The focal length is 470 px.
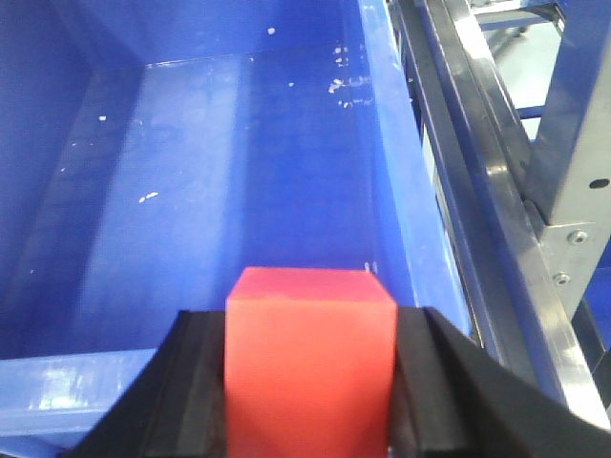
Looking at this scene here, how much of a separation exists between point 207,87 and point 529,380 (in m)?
0.43

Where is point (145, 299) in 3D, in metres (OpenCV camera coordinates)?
(-0.130, 0.070, 0.386)

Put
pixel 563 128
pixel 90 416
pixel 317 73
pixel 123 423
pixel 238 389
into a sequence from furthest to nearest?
pixel 317 73
pixel 563 128
pixel 90 416
pixel 238 389
pixel 123 423

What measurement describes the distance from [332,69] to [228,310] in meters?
0.49

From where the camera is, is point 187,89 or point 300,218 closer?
point 300,218

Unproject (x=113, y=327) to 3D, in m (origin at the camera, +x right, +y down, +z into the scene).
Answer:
(-0.151, 0.090, 0.374)

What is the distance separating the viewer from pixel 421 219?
0.20m

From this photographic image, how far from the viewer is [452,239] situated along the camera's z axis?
0.45 metres

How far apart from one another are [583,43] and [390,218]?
0.490 feet

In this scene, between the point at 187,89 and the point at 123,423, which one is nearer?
the point at 123,423

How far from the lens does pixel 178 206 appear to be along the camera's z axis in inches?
17.39

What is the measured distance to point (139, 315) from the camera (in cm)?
37.8

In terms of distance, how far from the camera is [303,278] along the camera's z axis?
0.371 ft

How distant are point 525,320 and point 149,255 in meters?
0.30

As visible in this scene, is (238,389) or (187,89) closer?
(238,389)

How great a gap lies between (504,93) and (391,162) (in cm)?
32.2

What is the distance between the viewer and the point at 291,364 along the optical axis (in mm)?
92

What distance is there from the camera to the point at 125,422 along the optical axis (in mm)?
72

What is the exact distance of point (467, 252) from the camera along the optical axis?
42.3 centimetres

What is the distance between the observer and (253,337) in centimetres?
9.1

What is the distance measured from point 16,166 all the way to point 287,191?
248mm

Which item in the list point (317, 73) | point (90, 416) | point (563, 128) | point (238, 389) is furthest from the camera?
point (317, 73)

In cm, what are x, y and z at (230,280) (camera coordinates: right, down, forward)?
(-6.1, 5.5, 38.7)
